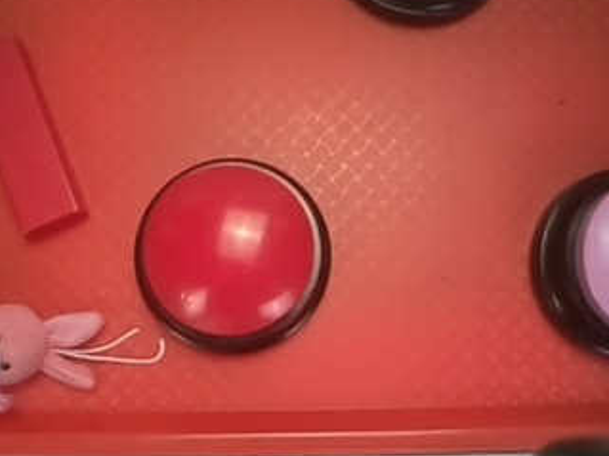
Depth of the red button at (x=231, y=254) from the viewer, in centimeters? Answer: Roughly 26.1 cm.
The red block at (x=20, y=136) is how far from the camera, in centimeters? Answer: About 28.8 cm from the camera.
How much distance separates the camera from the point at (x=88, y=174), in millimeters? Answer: That's 294 mm.
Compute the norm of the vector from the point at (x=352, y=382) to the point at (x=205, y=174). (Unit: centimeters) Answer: They're about 11.4 cm apart.
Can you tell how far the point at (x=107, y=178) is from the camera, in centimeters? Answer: About 29.4 cm from the camera.
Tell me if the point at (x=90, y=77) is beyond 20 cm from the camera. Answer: Yes
